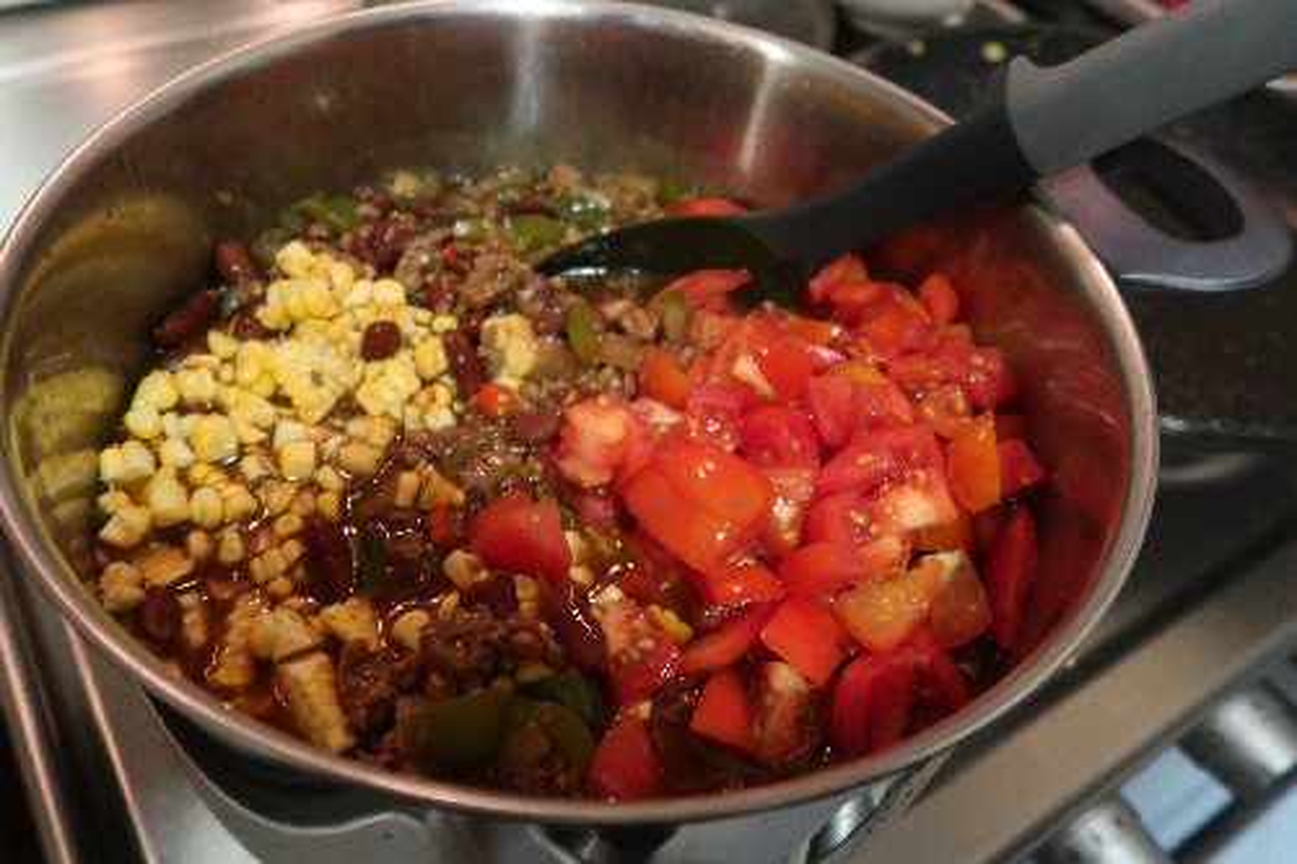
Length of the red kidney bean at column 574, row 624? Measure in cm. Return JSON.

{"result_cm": 1.8}

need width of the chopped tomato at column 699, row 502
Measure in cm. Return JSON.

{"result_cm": 2.4}

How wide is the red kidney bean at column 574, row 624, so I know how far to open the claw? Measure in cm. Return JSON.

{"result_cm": 0.7}

